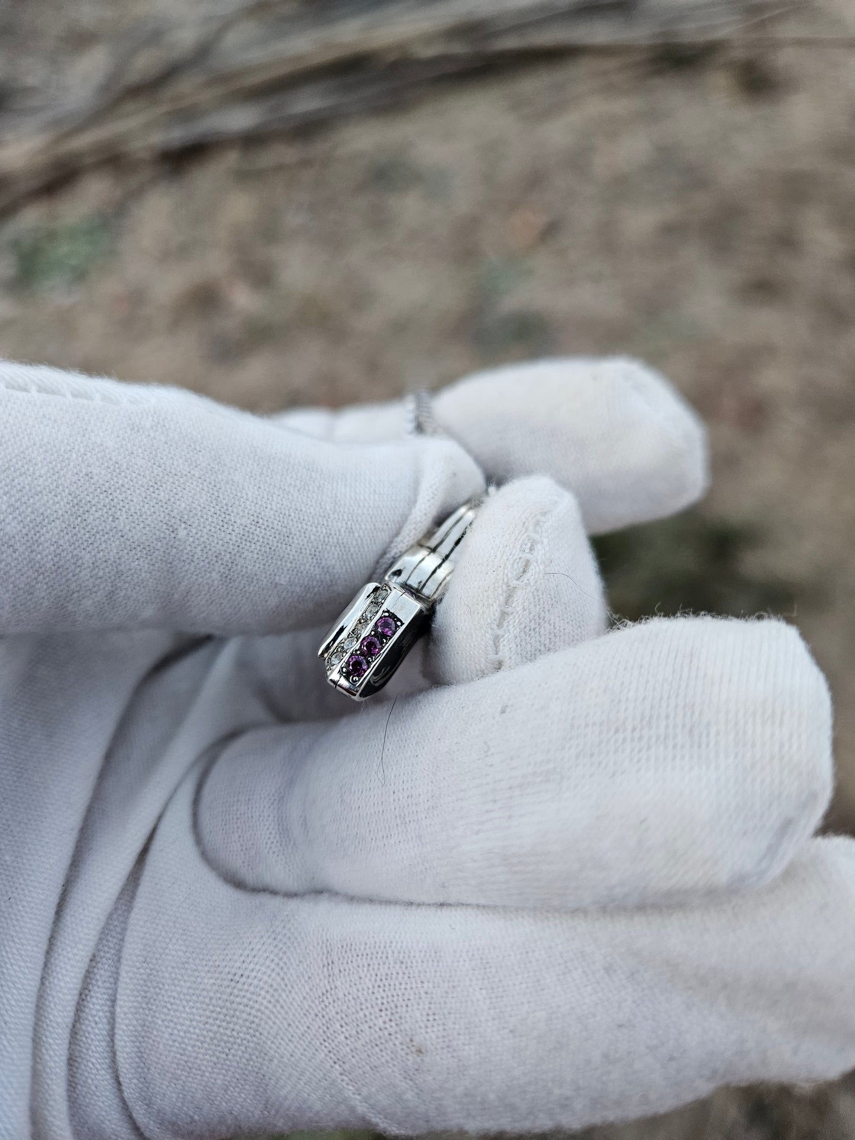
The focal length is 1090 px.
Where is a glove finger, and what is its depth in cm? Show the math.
Position in the image: (543, 778)
Edges: (196, 827), (830, 736)
Span in pixels = √((830 − 196)² + (827 − 736)²) = 640 px
Real span ≈ 5.1 cm
Depth = focal length × real span ÷ span in pixels = 1090 × 5.1 ÷ 640 = 8.7 cm
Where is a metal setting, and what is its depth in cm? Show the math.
Position in the image: (393, 611)
Edges: (336, 687), (476, 501)
Span in pixels = √((476 − 336)² + (687 − 501)²) = 233 px
Real span ≈ 2.1 cm
Depth = focal length × real span ÷ span in pixels = 1090 × 2.1 ÷ 233 = 9.8 cm
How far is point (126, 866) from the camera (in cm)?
10.7
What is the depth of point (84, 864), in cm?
10.6
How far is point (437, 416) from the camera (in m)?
0.13
